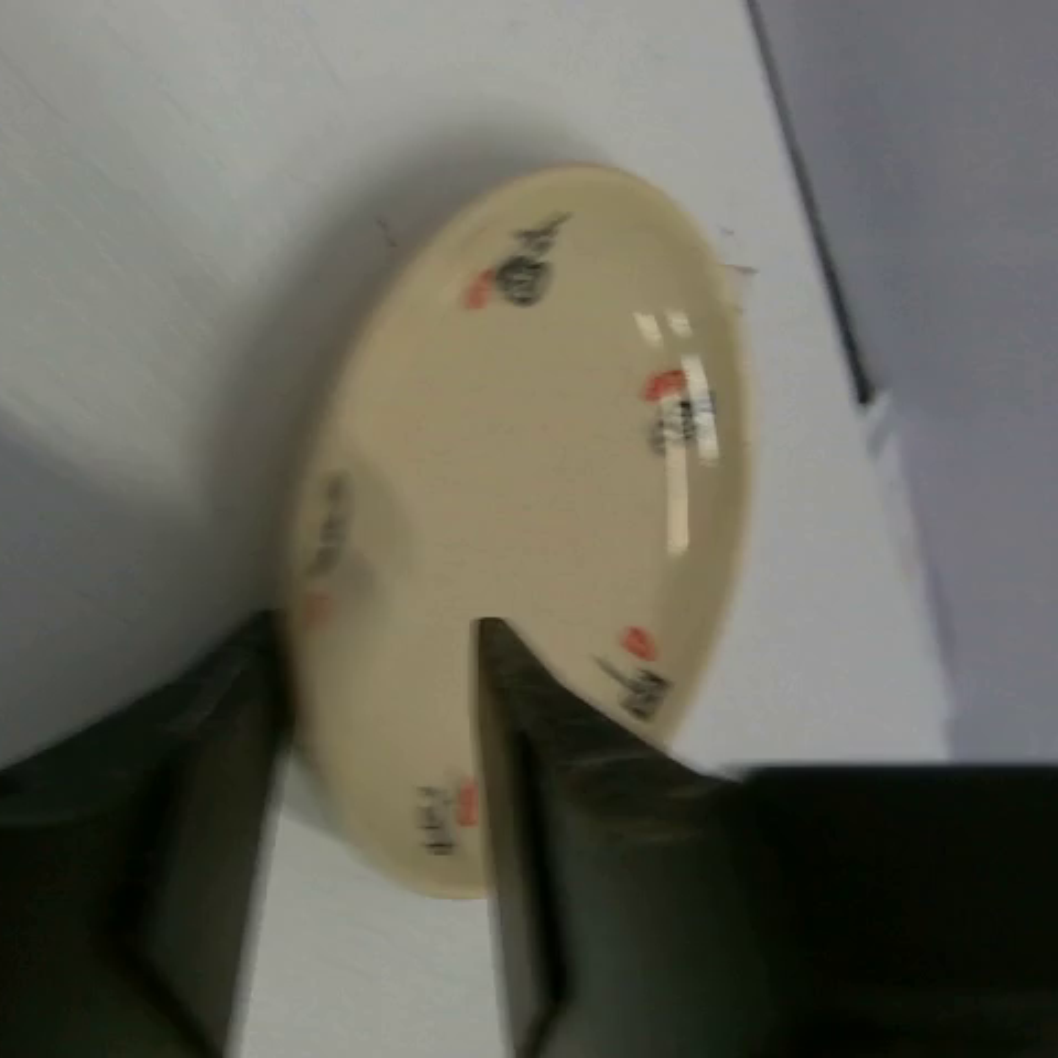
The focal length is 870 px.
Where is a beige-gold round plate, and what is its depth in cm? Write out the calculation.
Pixel: (536, 463)
Edge pixels: (385, 869), (650, 187)
Apparent span = √((650 - 385)² + (869 - 187)²) = 732 px
Real span ≈ 14.5 cm
Distance = focal length · real span / apparent span = 870 · 14.5 / 732 = 17.2 cm
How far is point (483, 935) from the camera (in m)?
0.219
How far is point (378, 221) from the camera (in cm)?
15.4
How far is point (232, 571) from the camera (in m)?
0.146
